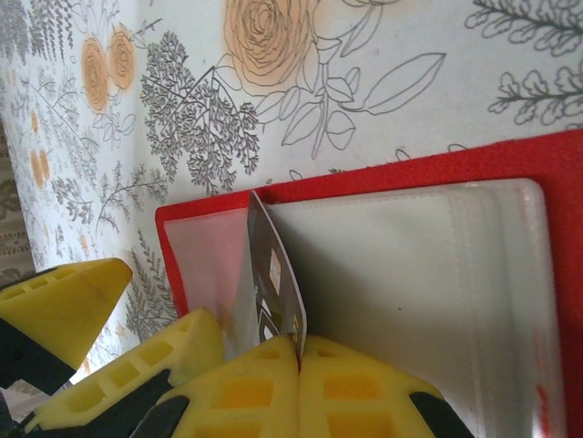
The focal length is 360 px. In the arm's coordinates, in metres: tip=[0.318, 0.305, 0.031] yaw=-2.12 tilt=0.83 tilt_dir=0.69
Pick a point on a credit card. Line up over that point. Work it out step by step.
Credit card: at (273, 283)
Where the gripper would land: (331, 335)
Error right in the image ≈ -0.017 m
Error up in the image ≈ 0.013 m
Image right, in the arm's axes = (cos(yaw), sin(yaw)) = (cos(-2.12), sin(-2.12)) = (-0.522, -0.853)
Image up, in the arm's axes = (-sin(yaw), cos(yaw)) = (0.853, -0.522)
Move = error right × image right + error up × image up = -0.017 × (-0.522, -0.853) + 0.013 × (0.853, -0.522) = (0.020, 0.008) m
New position = tip + move = (0.318, 0.305) + (0.020, 0.008) = (0.338, 0.313) m
Length of the move = √(0.020² + 0.008²) = 0.022 m
Lined up before moving (within 0.02 m)? 0.022 ≥ 0.02, so no
